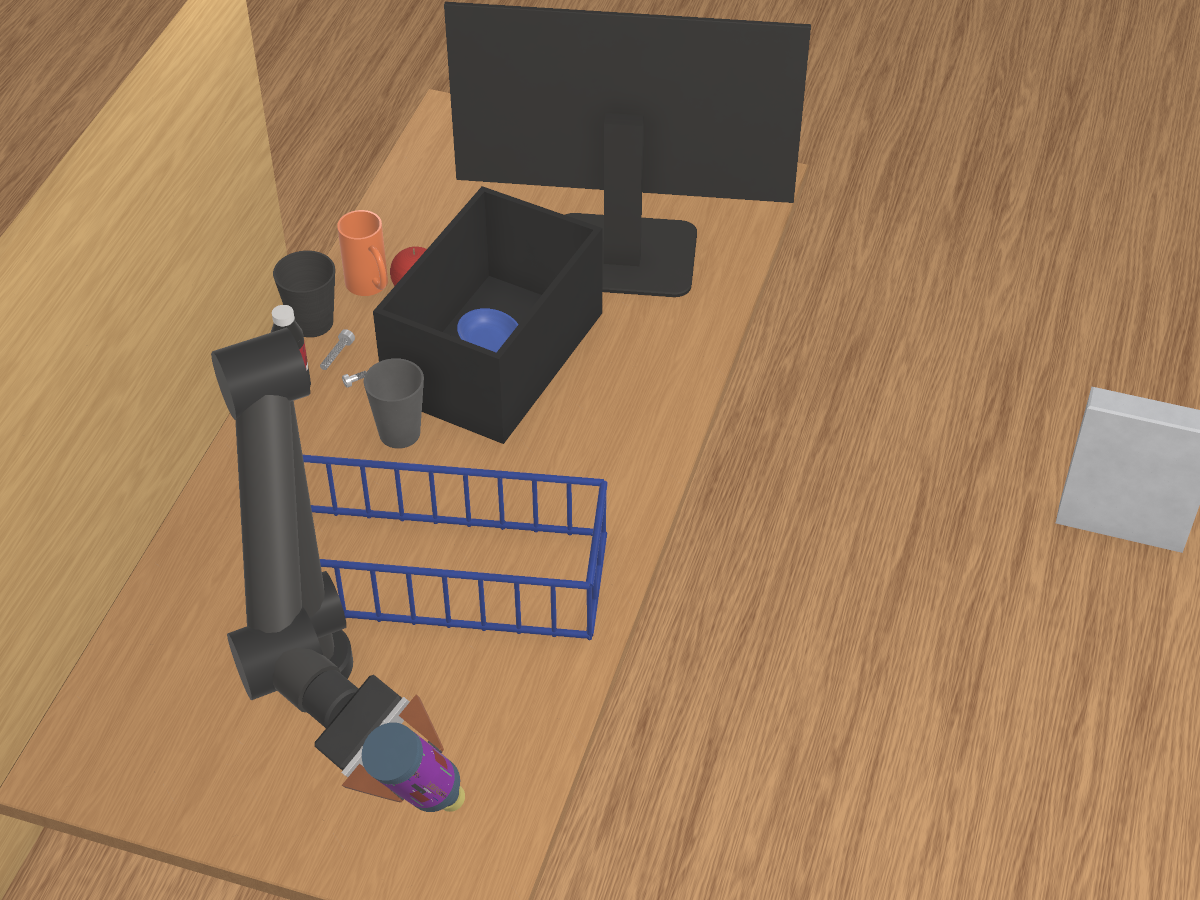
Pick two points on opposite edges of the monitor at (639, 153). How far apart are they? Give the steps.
Real span ≈ 50.2 cm
Opposite edges: (454, 142), (796, 164)
Apparent span = √((796 − 454)² + (164 − 142)²) = 343 px
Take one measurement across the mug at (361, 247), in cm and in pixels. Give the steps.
Real span ≈ 12.9 cm
Opposite edges: (357, 210), (367, 295)
Apparent span = √((367 − 357)² + (295 − 210)²) = 86 px
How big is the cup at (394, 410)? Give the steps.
Real span ≈ 12.5 cm
Opposite edges: (394, 358), (394, 447)
Apparent span = 447 − 358 = 89 px
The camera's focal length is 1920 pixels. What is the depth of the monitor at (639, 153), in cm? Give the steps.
Distance = focal length × real span / apparent span = 1920 × 50.2 / 343 = 281.0 cm
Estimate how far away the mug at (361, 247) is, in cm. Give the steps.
Distance = focal length × real span / apparent span = 1920 × 12.9 / 86 = 288.0 cm
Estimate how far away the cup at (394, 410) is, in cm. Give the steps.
Distance = focal length × real span / apparent span = 1920 × 12.5 / 89 = 269.7 cm
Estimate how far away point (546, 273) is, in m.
2.870
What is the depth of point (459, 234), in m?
2.788
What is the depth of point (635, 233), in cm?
289.3
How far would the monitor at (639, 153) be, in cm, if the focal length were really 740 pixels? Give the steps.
Distance = focal length × real span / apparent span = 740 × 50.2 / 343 = 108.3 cm
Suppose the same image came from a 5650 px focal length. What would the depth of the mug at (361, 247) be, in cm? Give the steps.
Distance = focal length × real span / apparent span = 5650 × 12.9 / 86 = 847.5 cm
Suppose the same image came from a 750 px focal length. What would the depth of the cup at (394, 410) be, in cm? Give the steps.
Distance = focal length × real span / apparent span = 750 × 12.5 / 89 = 105.3 cm
